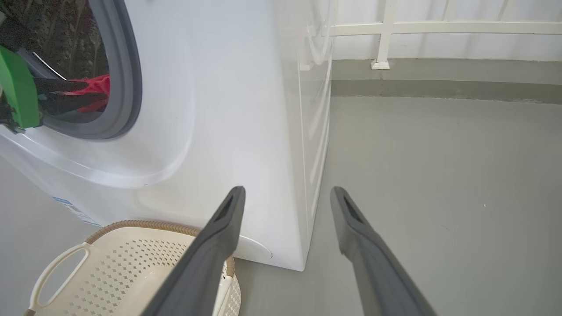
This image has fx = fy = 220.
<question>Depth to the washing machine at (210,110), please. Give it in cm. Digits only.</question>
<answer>19.0</answer>
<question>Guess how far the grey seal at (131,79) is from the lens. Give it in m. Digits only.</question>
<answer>0.210</answer>
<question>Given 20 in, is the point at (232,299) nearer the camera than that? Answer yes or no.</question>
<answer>Yes</answer>
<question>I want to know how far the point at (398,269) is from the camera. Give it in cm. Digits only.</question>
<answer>6.5</answer>
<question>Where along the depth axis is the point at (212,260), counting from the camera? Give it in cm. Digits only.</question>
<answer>7.0</answer>
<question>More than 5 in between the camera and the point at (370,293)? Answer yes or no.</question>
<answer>No</answer>
